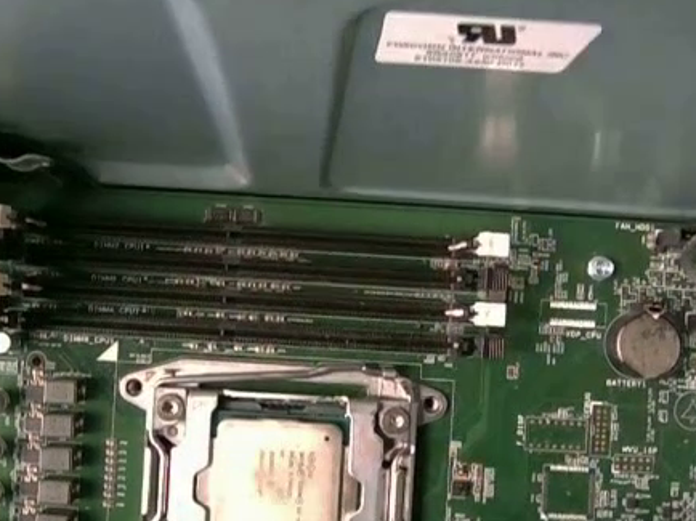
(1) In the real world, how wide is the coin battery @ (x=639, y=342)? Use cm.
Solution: Probably around 2 centimeters.
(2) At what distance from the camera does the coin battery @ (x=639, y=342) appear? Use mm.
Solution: The depth is 197 millimeters.
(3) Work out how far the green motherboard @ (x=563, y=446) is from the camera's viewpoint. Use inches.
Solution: It's 8 inches away.
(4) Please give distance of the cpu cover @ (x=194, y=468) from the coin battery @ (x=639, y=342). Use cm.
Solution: Approximately 14 centimeters.
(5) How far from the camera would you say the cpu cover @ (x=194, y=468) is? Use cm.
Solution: It's about 19 centimeters away.
